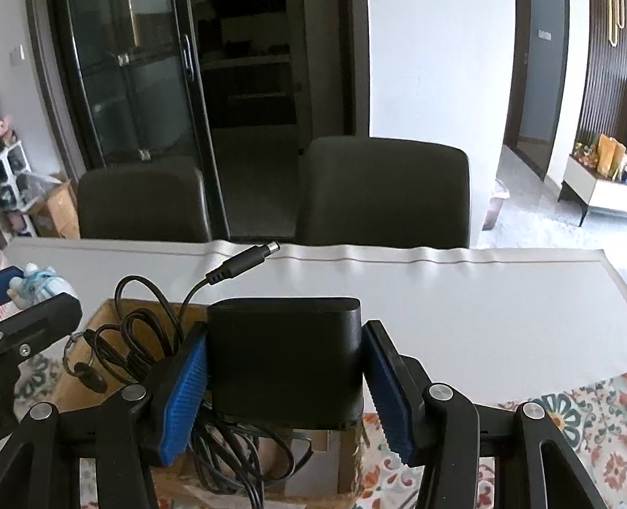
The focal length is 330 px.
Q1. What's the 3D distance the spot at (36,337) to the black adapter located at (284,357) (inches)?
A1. The distance is about 3.8 in.

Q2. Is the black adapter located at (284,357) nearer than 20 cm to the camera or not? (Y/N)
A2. Y

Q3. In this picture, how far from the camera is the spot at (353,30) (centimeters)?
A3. 99.4 cm.

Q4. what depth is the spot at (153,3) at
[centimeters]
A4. Roughly 99.9 cm.

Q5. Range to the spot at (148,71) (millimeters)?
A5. 1209 mm.

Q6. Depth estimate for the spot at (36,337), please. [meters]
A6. That's 0.093 m.

